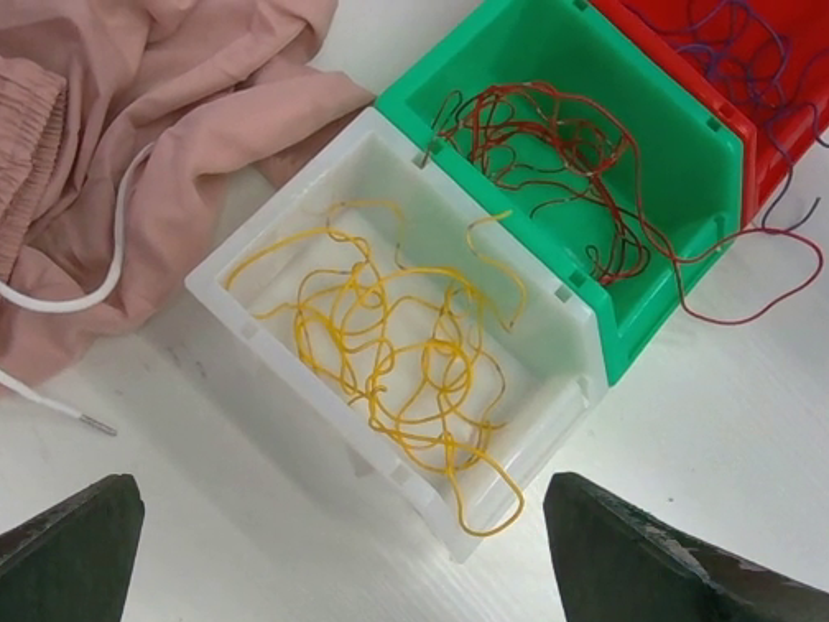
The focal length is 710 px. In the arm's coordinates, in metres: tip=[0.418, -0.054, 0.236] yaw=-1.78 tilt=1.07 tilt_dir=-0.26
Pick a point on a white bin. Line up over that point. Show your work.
White bin: at (545, 387)
Where the gripper would land: (309, 512)
Error right in the picture ≈ 0.119 m
Error up in the picture ≈ 0.061 m
Picture right, in the arm's axes = (cos(yaw), sin(yaw)) = (cos(-1.78), sin(-1.78)) = (-0.208, -0.978)
Picture up, in the arm's axes = (-sin(yaw), cos(yaw)) = (0.978, -0.208)
Move = error right × picture right + error up × picture up = 0.119 × (-0.208, -0.978) + 0.061 × (0.978, -0.208) = (0.035, -0.129) m
New position = tip + move = (0.418, -0.054) + (0.035, -0.129) = (0.453, -0.183) m
Length of the move = √(0.035² + (-0.129)²) = 0.134 m
Already lined up (within 0.02 m)? 0.134 ≥ 0.02, so no
